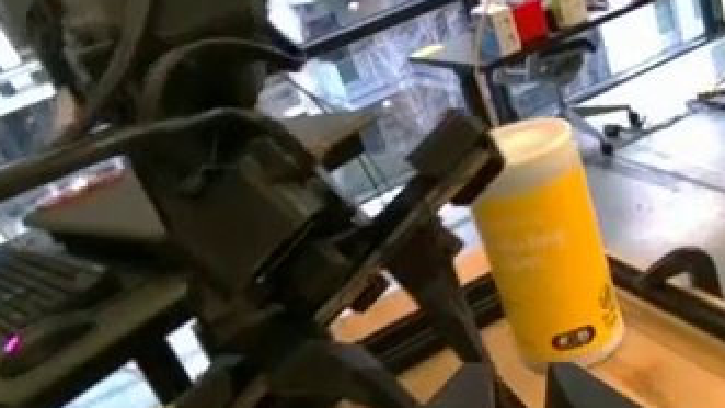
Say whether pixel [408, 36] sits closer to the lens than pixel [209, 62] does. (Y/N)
N
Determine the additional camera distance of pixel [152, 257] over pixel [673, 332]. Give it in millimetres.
479
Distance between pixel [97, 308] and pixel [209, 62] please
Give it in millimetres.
857
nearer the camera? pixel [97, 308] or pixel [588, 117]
pixel [97, 308]
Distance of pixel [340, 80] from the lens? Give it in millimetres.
3758
